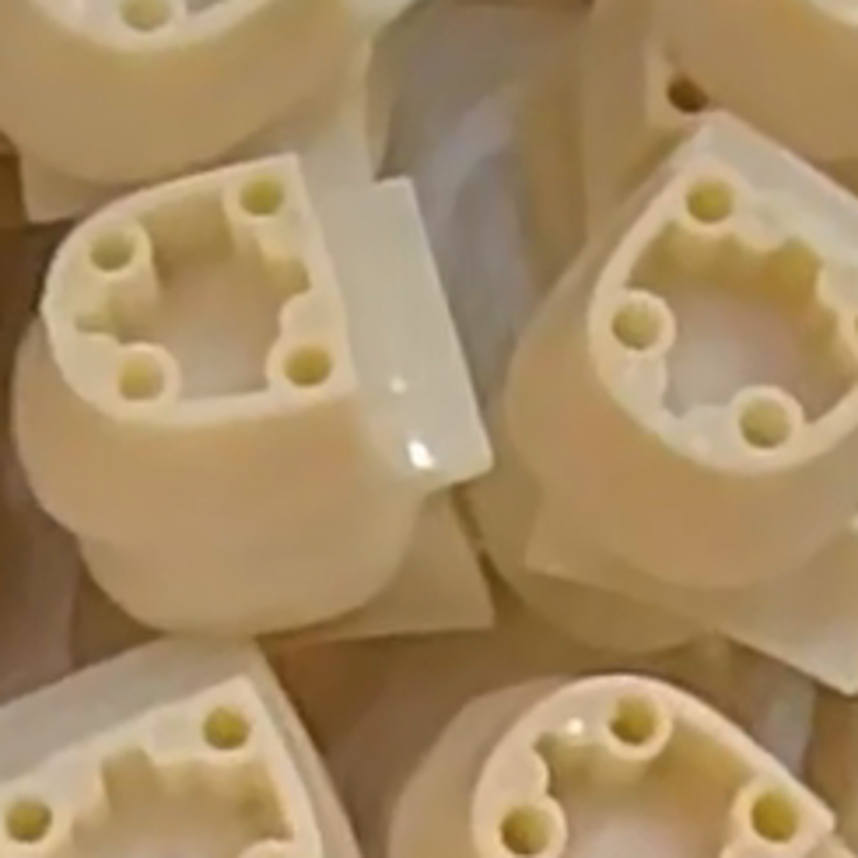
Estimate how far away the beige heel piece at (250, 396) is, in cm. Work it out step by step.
Edge pixels: (250, 157), (250, 637)
Real size ≈ 5.0 cm
Size in pixels = 637 − 157 = 480 px
Focal length ≈ 2430 px
Distance = focal length × real size / size in pixels = 2430 × 5.0 / 480 = 25.3 cm
